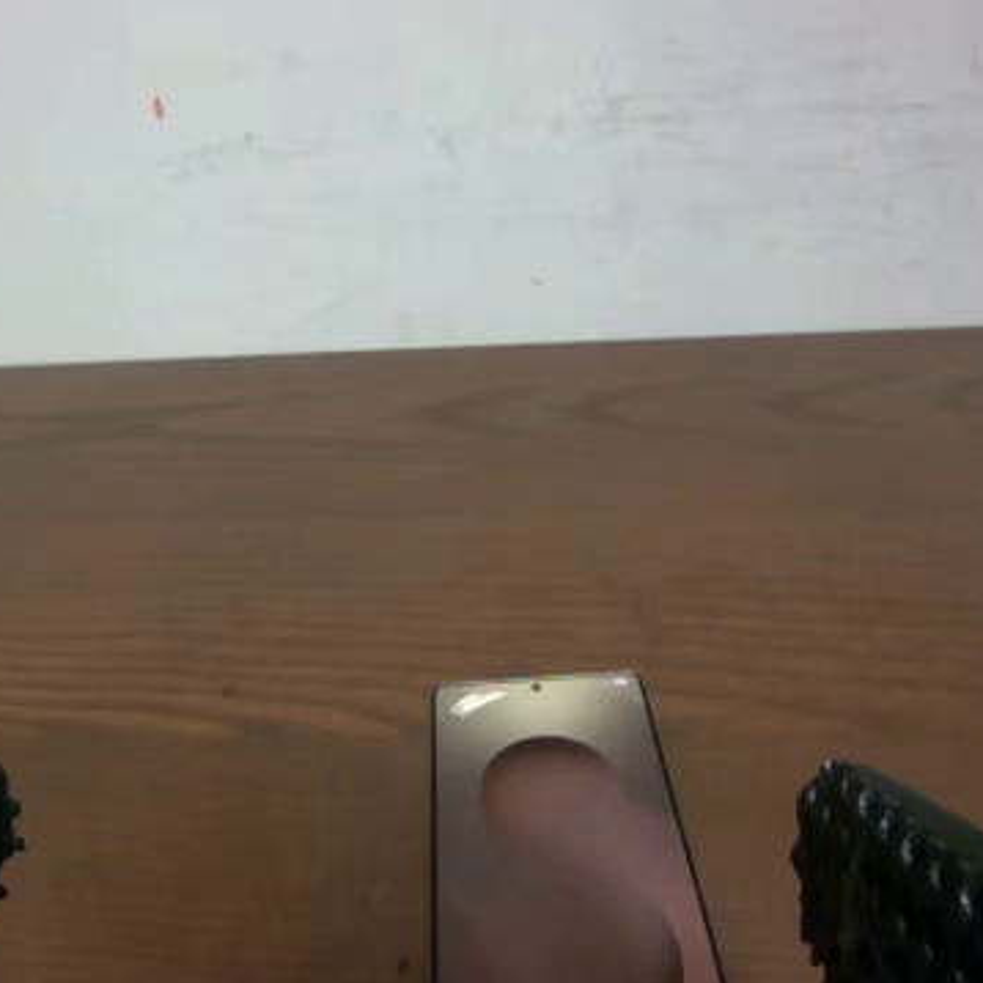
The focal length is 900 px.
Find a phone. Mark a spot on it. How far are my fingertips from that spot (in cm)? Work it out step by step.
Where the fingertips would meet: pixel (396, 810), depth ≈ 9.5 cm
Phone: pixel (567, 877), depth ≈ 26.7 cm
Forward = object depth − fingertip depth = 26.7 − 9.5 = 17.2 cm
Right of the fingertips ≈ 5.0 cm
Down from the fingertips ≈ 8.1 cm
Straight-line distance = √(forward² + right² + down²) = √(17.2² + 5.0² + 8.1²) = 19.7 cm
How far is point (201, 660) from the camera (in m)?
0.36
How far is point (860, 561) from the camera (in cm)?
37.8
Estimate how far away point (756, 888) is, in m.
0.26
